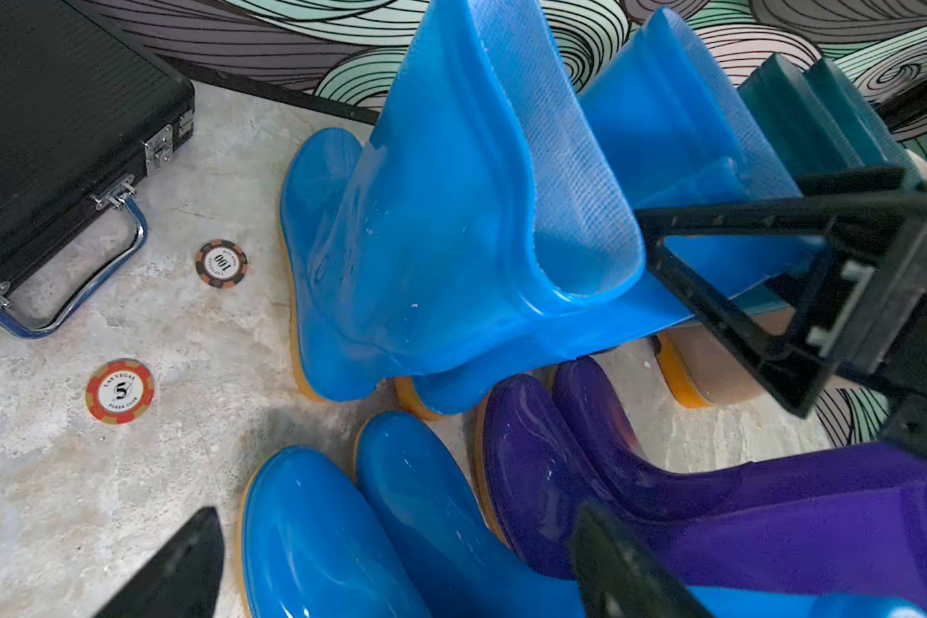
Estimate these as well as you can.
Input: what correction lines the end effector up with the purple boot located at [913, 539]? horizontal and vertical
Output: Right 203 mm and down 84 mm.
Input: What's the left-right separation from the fingertips to the red poker chip located at [119, 390]?
Output: Left 191 mm.
Input: From the tips of the fingers, how far forward along the approach axis is the purple boot located at [913, 539]?
Output: Approximately 50 mm.
Input: By how much should the gripper move forward to bring its tips level with the red poker chip located at [119, 390]?
Output: Approximately 176 mm.
